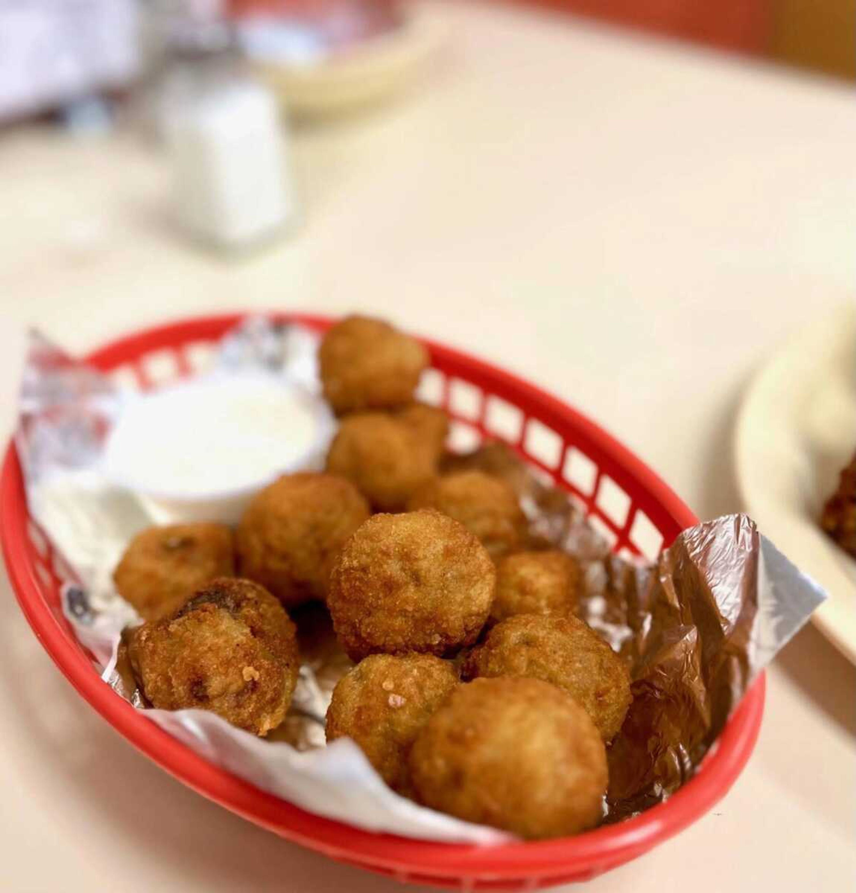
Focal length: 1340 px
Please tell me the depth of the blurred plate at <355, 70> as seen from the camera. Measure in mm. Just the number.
654
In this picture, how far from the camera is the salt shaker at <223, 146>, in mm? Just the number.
542
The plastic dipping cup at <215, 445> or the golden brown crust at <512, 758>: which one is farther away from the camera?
plastic dipping cup
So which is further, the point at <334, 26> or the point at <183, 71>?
point at <334, 26>
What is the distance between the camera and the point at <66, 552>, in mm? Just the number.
389
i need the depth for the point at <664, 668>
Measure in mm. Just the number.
338
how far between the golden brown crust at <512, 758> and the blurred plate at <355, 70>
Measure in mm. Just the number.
444
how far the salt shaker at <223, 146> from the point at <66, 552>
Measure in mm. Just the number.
217
